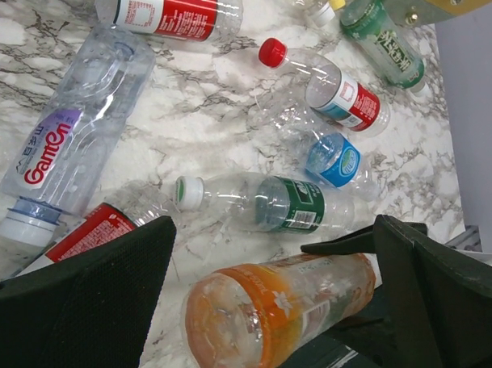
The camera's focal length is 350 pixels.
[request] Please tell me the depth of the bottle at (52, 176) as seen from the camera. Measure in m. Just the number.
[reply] 0.244
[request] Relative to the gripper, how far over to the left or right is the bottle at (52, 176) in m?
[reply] 0.159 left
